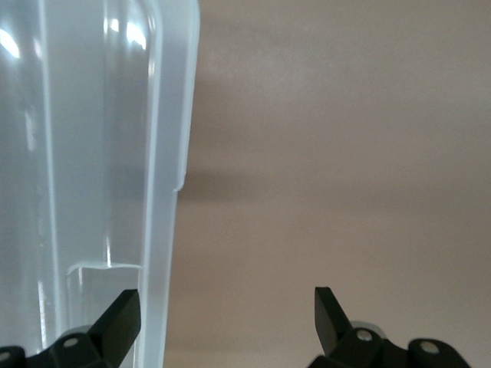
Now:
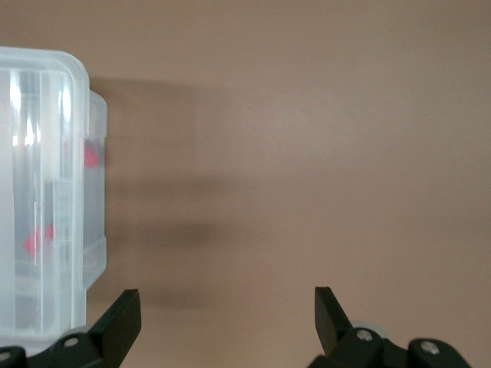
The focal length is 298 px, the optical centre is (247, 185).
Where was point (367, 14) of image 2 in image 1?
out of view
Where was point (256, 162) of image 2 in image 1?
[223, 164]
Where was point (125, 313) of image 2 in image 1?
on the gripper
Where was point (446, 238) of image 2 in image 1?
[466, 277]
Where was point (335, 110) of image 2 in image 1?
[361, 91]
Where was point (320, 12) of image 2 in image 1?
out of view
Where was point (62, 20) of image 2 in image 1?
out of view
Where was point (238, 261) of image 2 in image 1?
[185, 304]
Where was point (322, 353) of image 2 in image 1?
on the gripper
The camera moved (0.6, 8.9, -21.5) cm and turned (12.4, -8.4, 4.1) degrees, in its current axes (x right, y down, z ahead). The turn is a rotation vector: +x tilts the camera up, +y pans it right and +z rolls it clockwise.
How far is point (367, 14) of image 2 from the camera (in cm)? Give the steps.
Match in image 1: out of view, so can't triangulate
Depth by eye ≈ 50.3 cm
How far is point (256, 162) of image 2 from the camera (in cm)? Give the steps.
Match in image 1: (223, 164)
Lens distortion: small
With the camera's turn undone = (223, 164) rotated by (-12.4, 8.4, -4.1) degrees = (268, 229)
Disparity in y = 229 − 162 = 67 px
Pixels from centre = 229 − 185 = 44 px
Depth = (focal length × move down − pixels from centre × move ahead) / disparity = (298 × 8.9 − 44 × (-21.5)) / 67 = (2652.2 − (-946)) / 67 = 3598.2 / 67 = 53.7 cm
